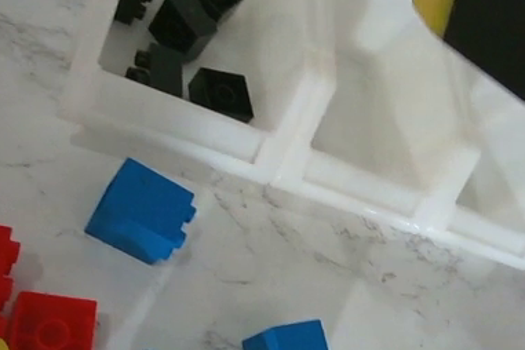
Operator: To protect a centred gripper from the blue lego at 142,211, on which side should a bumper pad go, right or left?
Robot: left
Operator: If the blue lego at 142,211 were nudged slightly to the right from the camera's view, would the blue lego at 142,211 and the red lego at 51,327 end up closer together or further apart?
Robot: further apart
Operator: Which side should I shove the red lego at 51,327 from, left or right, so it slides out of the frame across the more distant side edge?
Robot: left
